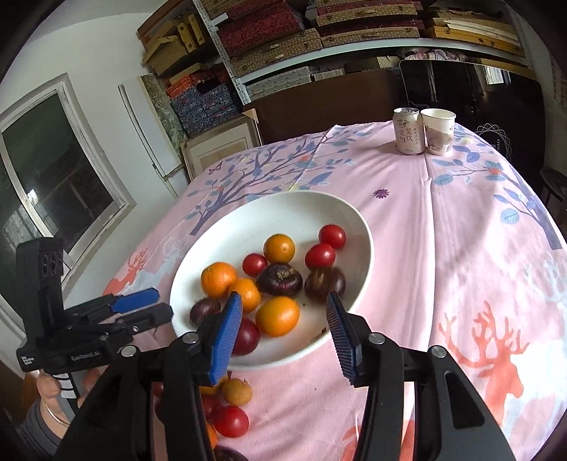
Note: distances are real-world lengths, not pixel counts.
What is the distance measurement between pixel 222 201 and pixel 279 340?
368mm

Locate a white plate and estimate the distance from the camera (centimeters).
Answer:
(301, 209), 31.3 centimeters

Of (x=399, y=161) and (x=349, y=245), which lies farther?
(x=399, y=161)

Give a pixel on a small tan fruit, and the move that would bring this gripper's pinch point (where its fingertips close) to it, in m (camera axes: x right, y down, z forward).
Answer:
(236, 391), offset (-0.043, 0.093, 0.025)

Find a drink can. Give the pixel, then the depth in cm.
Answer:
(408, 131), 33.3 cm

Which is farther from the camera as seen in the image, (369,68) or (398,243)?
(369,68)

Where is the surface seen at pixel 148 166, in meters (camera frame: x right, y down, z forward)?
(-0.955, -0.527, 1.237)

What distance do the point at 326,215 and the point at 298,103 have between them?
1062 millimetres

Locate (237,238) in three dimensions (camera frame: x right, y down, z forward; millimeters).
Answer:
(-75, -5, 334)

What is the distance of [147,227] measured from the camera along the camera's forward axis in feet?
4.109

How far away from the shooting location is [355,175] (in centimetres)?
37.4

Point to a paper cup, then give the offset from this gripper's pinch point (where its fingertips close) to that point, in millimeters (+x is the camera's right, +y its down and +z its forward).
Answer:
(438, 132), offset (285, -241, 165)

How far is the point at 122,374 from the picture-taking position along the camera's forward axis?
0.049 m

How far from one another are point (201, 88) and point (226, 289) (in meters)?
1.636

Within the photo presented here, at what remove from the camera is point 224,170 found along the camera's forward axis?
649mm

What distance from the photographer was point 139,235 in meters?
1.192

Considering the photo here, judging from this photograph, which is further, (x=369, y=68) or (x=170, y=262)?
(x=369, y=68)

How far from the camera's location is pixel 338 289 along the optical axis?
0.189 metres

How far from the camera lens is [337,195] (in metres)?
0.347

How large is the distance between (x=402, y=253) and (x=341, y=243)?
73 millimetres

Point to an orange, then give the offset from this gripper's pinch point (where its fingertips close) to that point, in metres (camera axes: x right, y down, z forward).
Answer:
(277, 316), offset (-0.008, 0.028, 0.051)

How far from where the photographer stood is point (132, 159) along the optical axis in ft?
3.677
